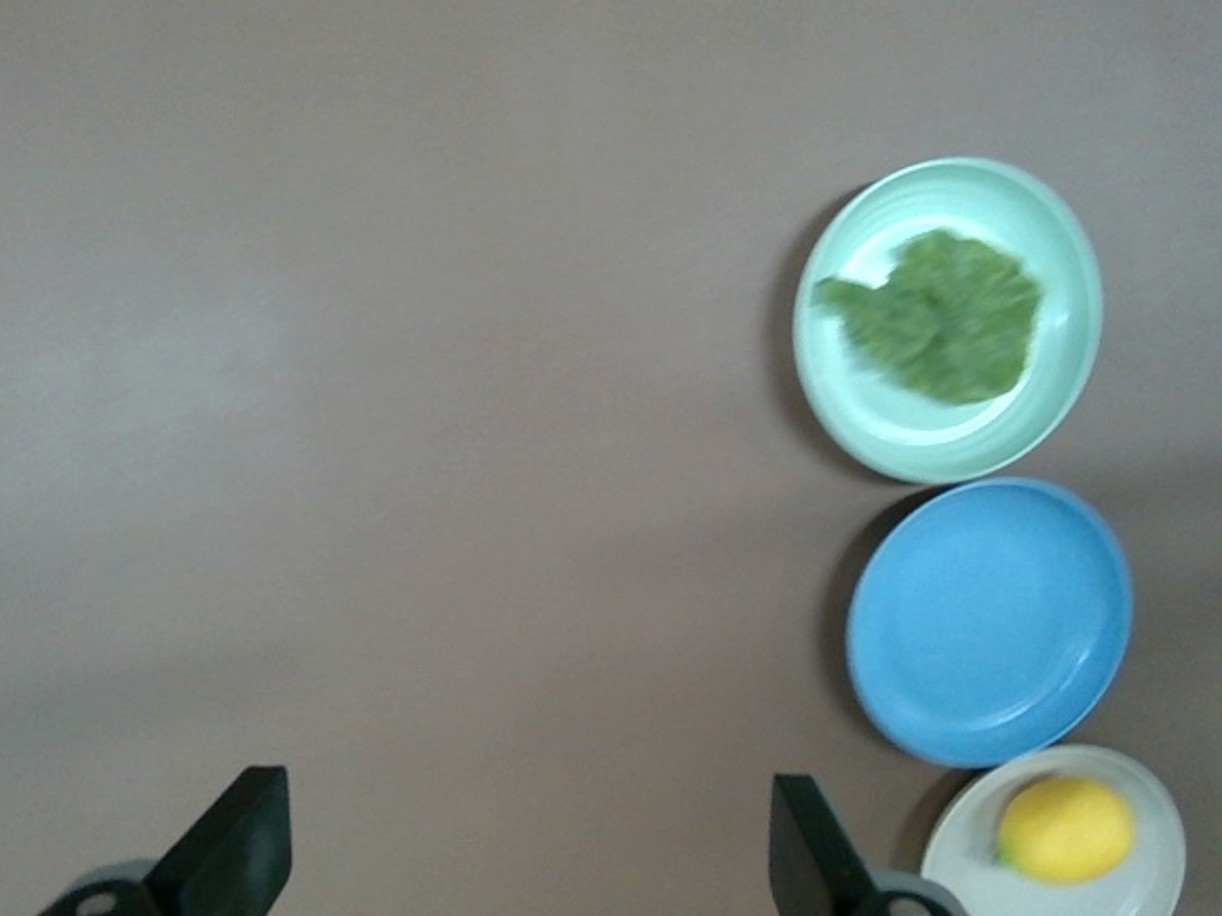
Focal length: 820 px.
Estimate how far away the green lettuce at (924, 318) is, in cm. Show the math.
Actual span ≈ 9.9 cm
Endpoints: (894, 379), (964, 239)
Span in the image = sqrt((964 - 894)^2 + (379 - 239)^2) = 157 px
Distance = focal length * actual span / span in the image = 820 * 9.9 / 157 = 51.7 cm
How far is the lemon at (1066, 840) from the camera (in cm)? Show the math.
Actual span ≈ 6.9 cm
Endpoints: (1066, 777), (1066, 883)
Span in the image = 883 - 777 = 106 px
Distance = focal length * actual span / span in the image = 820 * 6.9 / 106 = 53.4 cm
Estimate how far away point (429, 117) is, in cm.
48.6
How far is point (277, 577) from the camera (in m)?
0.514
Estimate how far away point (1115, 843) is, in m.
0.544
